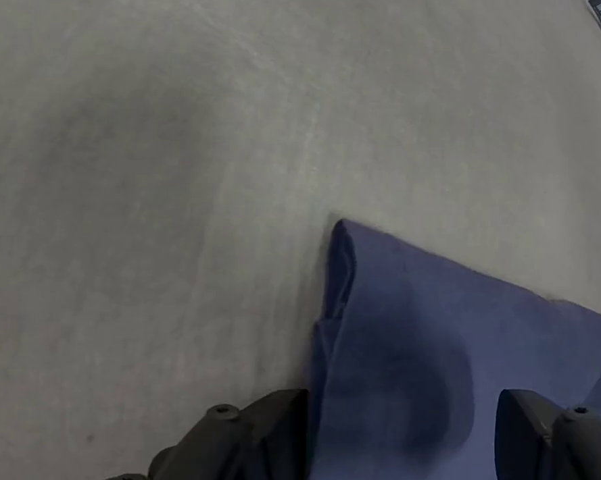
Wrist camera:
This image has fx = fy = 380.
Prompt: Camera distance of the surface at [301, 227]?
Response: Looks like 12.1 cm.

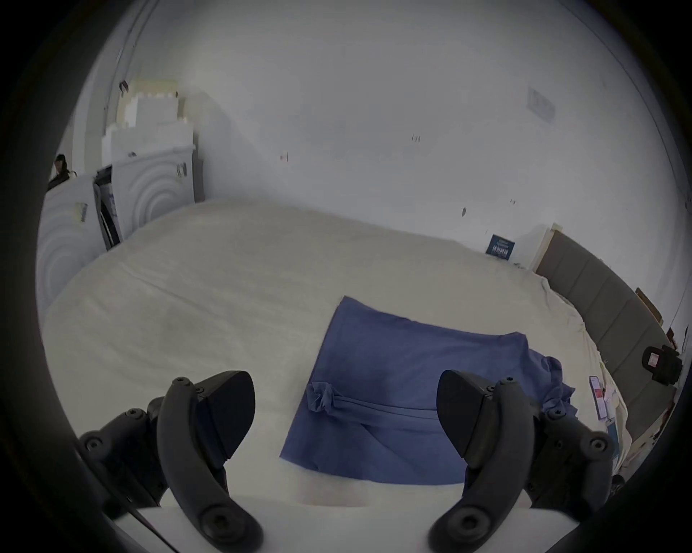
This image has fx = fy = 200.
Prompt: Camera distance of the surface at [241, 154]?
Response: Looks like 94.7 cm.

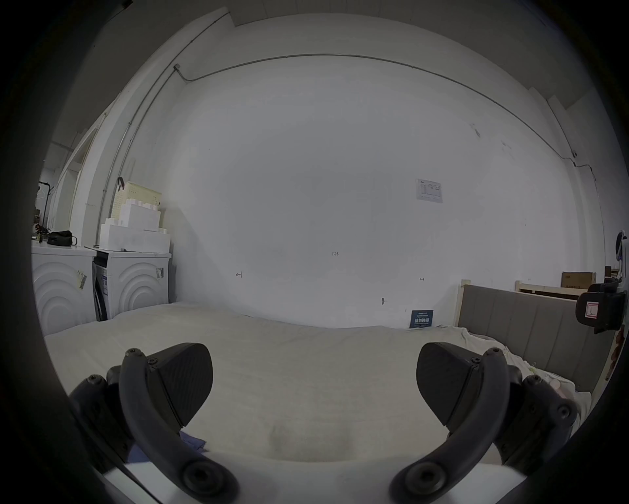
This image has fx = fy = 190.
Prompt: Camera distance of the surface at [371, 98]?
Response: Looks like 119.6 cm.

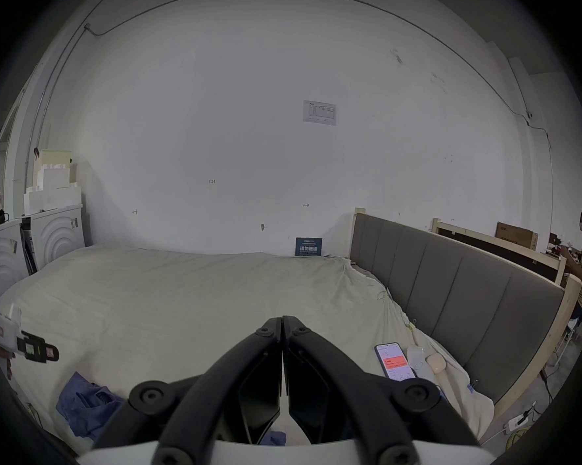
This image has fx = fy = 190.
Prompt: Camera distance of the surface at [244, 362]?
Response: Looks like 6.0 cm.

